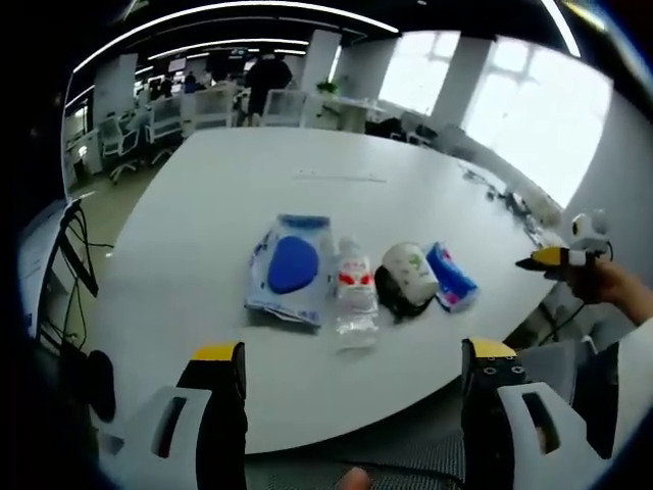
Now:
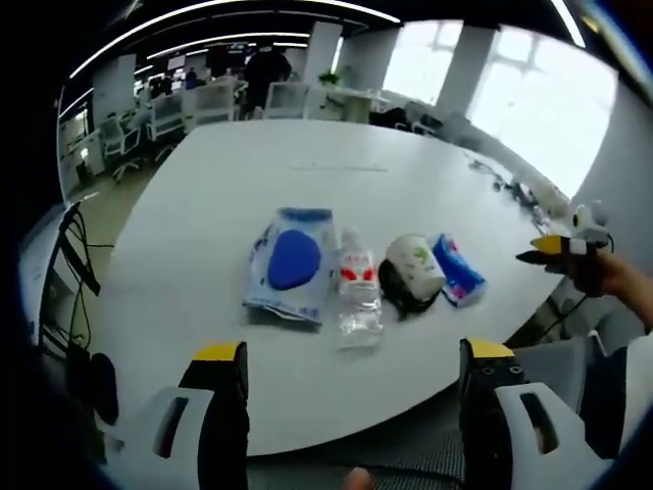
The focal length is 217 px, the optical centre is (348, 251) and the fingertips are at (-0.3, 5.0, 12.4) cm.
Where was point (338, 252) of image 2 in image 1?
[335, 258]
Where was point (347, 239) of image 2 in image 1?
[344, 246]
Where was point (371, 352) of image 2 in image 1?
[368, 352]
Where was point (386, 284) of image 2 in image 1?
[382, 290]
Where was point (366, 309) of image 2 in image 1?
[363, 312]
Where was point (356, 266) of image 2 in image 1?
[354, 272]
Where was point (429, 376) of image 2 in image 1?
[423, 377]
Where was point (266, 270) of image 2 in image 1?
[266, 274]
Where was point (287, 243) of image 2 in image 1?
[286, 248]
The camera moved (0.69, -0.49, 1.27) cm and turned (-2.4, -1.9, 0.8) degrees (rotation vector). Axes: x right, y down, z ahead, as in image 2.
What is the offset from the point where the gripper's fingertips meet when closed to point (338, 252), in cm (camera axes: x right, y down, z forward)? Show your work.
Same point in image 1: (335, 258)
Lens distortion: small
With the camera's turn undone = (335, 258) rotated by (2.4, 1.9, -0.8) degrees = (342, 249)
Parallax in x = 342 - 338 = 4 px, too small to triangulate
Depth by eye ≈ 34.4 cm
Right of the camera = (x - centre x) × depth / focal length = (338 - 348) × 34.4 / 217 = -1.6 cm
Down from the camera = (y - centre y) × depth / focal length = (252 - 251) × 34.4 / 217 = 0.2 cm
Offset = (right, down, depth) - fingertips = (-1.6, 0.2, 34.4) - (-0.3, 5.0, 12.4) = (-1.3, -4.8, 22.0) cm
Between the fingers? no
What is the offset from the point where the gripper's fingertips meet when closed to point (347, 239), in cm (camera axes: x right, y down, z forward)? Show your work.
Same point in image 1: (344, 246)
Lens distortion: small
With the camera's turn undone = (344, 246) rotated by (2.4, 1.9, -0.8) degrees = (351, 237)
Parallax in x = 351 - 347 = 4 px, too small to triangulate
Depth by eye ≈ 35.5 cm
Right of the camera = (x - centre x) × depth / focal length = (347 - 348) × 35.5 / 217 = -0.2 cm
Down from the camera = (y - centre y) × depth / focal length = (239 - 251) × 35.5 / 217 = -2.0 cm
Offset = (right, down, depth) - fingertips = (-0.2, -2.0, 35.5) - (-0.3, 5.0, 12.4) = (0.1, -7.0, 23.1) cm
Between the fingers? no
